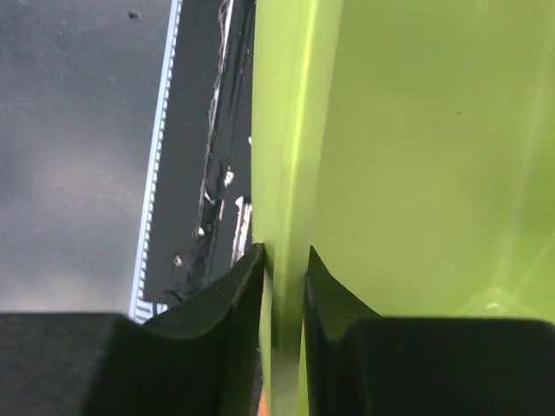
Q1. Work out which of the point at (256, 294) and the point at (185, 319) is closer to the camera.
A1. point at (185, 319)

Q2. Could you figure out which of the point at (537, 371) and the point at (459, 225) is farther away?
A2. point at (459, 225)

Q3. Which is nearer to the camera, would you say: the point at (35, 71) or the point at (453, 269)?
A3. point at (453, 269)

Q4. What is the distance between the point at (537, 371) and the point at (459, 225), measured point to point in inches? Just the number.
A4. 9.0

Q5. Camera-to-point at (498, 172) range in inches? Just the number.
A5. 9.3

